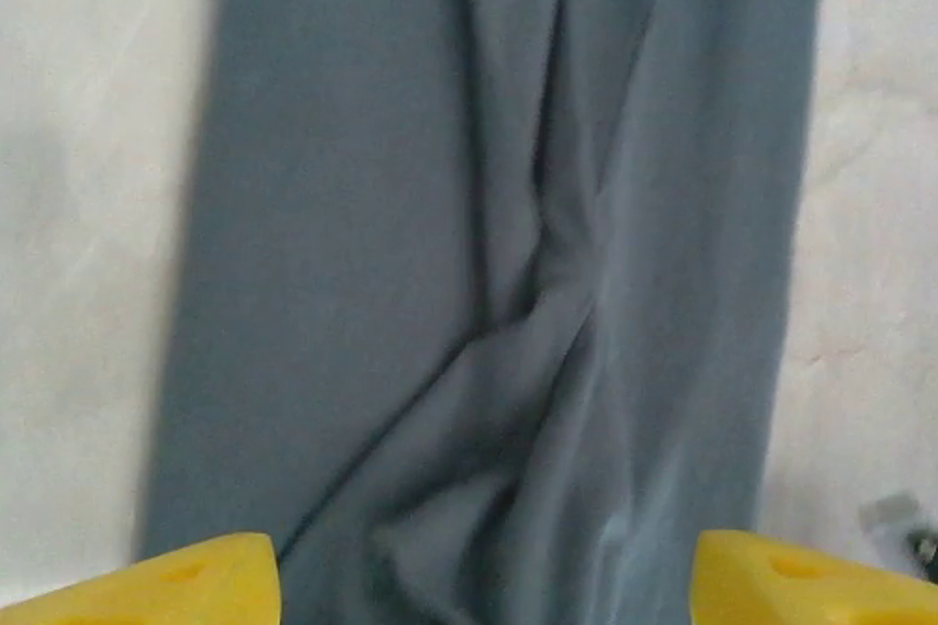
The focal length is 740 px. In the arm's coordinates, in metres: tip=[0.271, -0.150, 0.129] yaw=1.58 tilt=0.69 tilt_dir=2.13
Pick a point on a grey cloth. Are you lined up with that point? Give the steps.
Grey cloth: at (478, 336)
Where the gripper would land if it went straight down: (228, 398)
Gap right in the picture ≈ 0.069 m
Gap up in the picture ≈ 0.008 m
Picture right, in the arm's axes = (cos(yaw), sin(yaw)) = (cos(1.58), sin(1.58)) = (-0.009, 1.000)
Picture up, in the arm's axes = (-sin(yaw), cos(yaw)) = (-1.000, -0.009)
Move = gap right * picture right + gap up * picture up = 0.069 * (-0.009, 1.000) + 0.008 * (-1.000, -0.009) = (-0.009, 0.069) m
Goal = tip + move = (0.271, -0.150) + (-0.009, 0.069) = (0.262, -0.081) m
Distance to move = sqrt((-0.009)^2 + 0.069^2) = 0.070 m
Lined up (within 0.02 m)? 0.070 >= 0.02, so no
